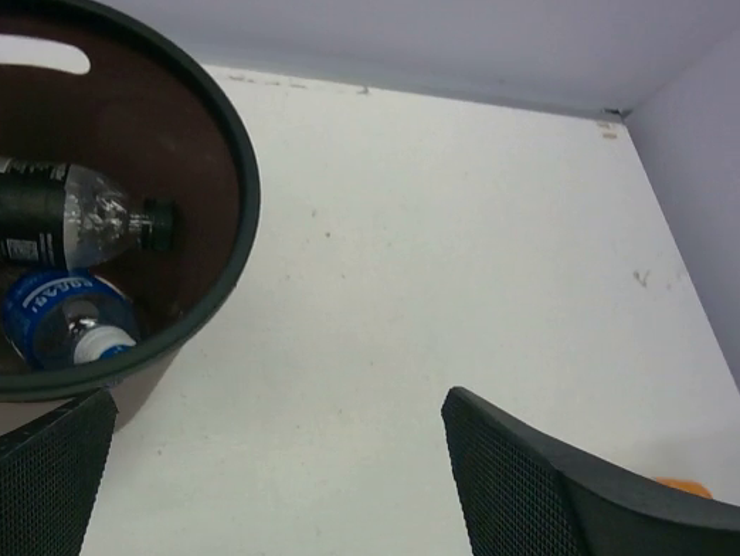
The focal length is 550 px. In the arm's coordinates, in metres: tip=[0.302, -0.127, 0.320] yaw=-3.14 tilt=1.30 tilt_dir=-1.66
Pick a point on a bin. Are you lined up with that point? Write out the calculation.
Bin: at (247, 175)
Where the gripper would land, going straight down: (153, 535)
Offset right in the image: about 0.001 m
Offset up in the image: about 0.132 m
Image right, in the arm's axes = (cos(yaw), sin(yaw)) = (cos(-3.14), sin(-3.14)) = (-1.000, -0.002)
Image up, in the arm's axes = (-sin(yaw), cos(yaw)) = (0.002, -1.000)
Move = offset right * image right + offset up * image up = 0.001 * (-1.000, -0.002) + 0.132 * (0.002, -1.000) = (-0.001, -0.132) m
Target = tip + move = (0.302, -0.127) + (-0.001, -0.132) = (0.301, -0.259) m
Length of the move = sqrt((-0.001)^2 + (-0.132)^2) = 0.132 m
Lined up (within 0.02 m)? 0.132 >= 0.02, so no
